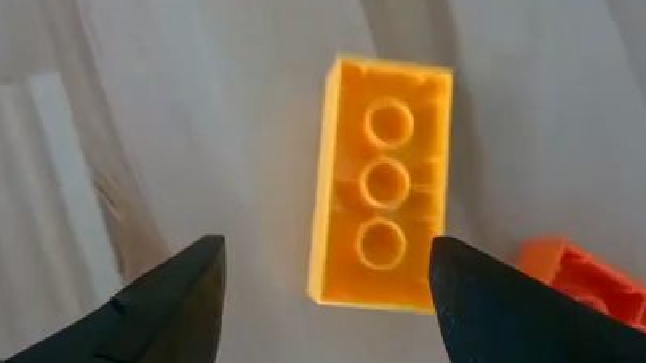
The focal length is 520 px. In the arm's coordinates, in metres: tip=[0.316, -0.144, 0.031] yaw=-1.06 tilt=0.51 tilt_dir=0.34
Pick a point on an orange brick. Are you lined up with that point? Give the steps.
Orange brick: pixel (379, 205)
Spot straight below the gripper: (322, 262)
Gap right in the picture ≈ 0.014 m
Gap up in the picture ≈ 0.014 m
Picture right, in the arm's axes = (cos(yaw), sin(yaw)) = (cos(-1.06), sin(-1.06)) = (0.489, -0.872)
Picture up, in the arm's axes = (-sin(yaw), cos(yaw)) = (0.872, 0.489)
Move = gap right · picture right + gap up · picture up = 0.014 · (0.489, -0.872) + 0.014 · (0.872, 0.489) = (0.019, -0.005) m
Goal = tip + move = (0.316, -0.144) + (0.019, -0.005) = (0.335, -0.149) m
Distance to move = √(0.019² + (-0.005)²) = 0.01965 m
Lined up (within 0.02 m)? 0.01965 < 0.02, so yes
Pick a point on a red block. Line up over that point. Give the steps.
Red block: pixel (554, 261)
Spot straight below the gripper: (322, 262)
Gap right in the picture ≈ 0.063 m
Gap up in the picture ≈ -0.001 m
Picture right, in the arm's axes = (cos(yaw), sin(yaw)) = (cos(-1.06), sin(-1.06)) = (0.489, -0.872)
Picture up, in the arm's axes = (-sin(yaw), cos(yaw)) = (0.872, 0.489)
Move = gap right · picture right + gap up · picture up = 0.063 · (0.489, -0.872) + (-0.001) · (0.872, 0.489) = (0.030, -0.055) m
Goal = tip + move = (0.316, -0.144) + (0.030, -0.055) = (0.346, -0.199) m
Distance to move = √(0.030² + (-0.055)²) = 0.063 m
Lined up before moving (within 0.02 m)? 0.063 ≥ 0.02, so no
